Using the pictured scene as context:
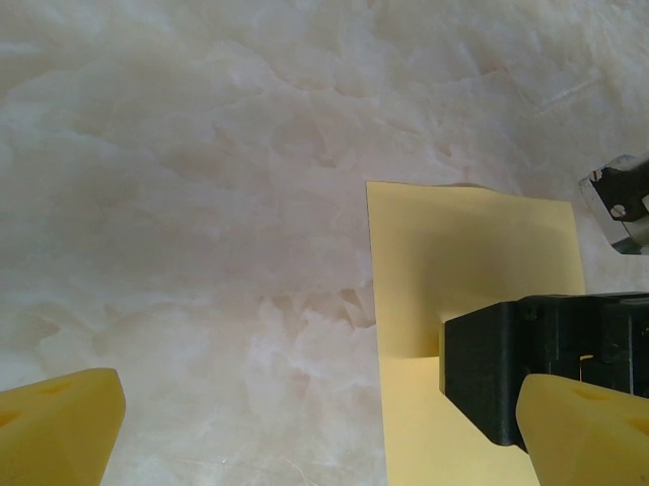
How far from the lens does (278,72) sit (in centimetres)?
20.4

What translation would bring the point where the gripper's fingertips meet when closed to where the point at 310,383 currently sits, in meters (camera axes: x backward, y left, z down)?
(-0.096, 0.004, 0.031)

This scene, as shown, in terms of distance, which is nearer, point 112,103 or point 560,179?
point 112,103

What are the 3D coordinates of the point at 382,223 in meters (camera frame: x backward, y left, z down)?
(-0.222, -0.036, -0.013)

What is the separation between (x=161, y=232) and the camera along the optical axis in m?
0.169

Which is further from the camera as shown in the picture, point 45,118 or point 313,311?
point 313,311

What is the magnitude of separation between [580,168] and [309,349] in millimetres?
274

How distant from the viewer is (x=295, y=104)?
0.206 meters

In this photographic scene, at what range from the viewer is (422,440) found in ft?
0.705

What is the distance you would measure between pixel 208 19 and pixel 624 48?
0.402m

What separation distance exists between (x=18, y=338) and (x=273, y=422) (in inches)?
4.17

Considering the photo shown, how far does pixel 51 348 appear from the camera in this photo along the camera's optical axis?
14.6 centimetres

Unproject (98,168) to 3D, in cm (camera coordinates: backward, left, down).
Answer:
(-16.1, 8.9, -3.2)

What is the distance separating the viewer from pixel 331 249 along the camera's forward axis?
0.205 metres

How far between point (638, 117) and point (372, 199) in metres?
0.328

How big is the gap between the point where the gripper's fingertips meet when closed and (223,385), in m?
0.092

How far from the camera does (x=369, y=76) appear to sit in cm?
23.1

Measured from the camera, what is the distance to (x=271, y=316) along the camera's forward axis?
18.6 centimetres

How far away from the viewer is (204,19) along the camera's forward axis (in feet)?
0.623

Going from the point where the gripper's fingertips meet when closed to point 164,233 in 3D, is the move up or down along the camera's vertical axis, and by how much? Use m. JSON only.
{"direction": "up", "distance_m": 0.040}

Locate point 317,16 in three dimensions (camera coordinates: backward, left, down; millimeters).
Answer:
(-220, 0, -128)

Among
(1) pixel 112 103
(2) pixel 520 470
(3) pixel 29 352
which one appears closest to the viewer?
(3) pixel 29 352

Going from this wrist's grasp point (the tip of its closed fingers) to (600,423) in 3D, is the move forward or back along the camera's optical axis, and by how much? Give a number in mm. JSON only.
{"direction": "back", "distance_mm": 25}

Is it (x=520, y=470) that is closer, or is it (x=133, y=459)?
(x=133, y=459)

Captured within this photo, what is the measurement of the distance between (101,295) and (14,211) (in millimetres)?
43

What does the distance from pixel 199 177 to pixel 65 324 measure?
7.9cm

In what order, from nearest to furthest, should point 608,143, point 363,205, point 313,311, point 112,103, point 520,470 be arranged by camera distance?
point 112,103
point 313,311
point 363,205
point 520,470
point 608,143
